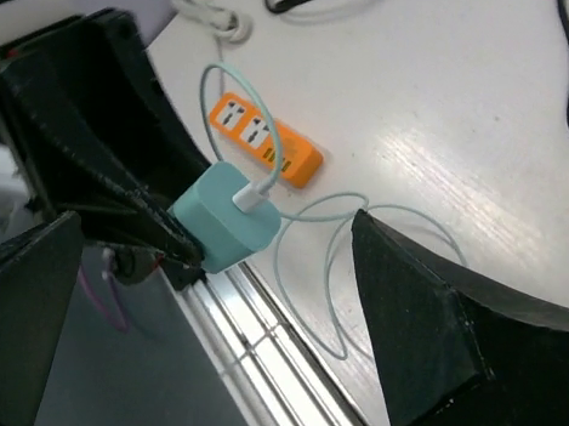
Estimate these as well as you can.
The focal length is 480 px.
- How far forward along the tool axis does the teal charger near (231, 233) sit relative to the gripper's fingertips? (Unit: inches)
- 1.1 in
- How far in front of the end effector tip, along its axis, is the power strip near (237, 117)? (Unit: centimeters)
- 34.1 cm
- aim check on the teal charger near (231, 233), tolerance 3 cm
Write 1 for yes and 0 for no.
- 0
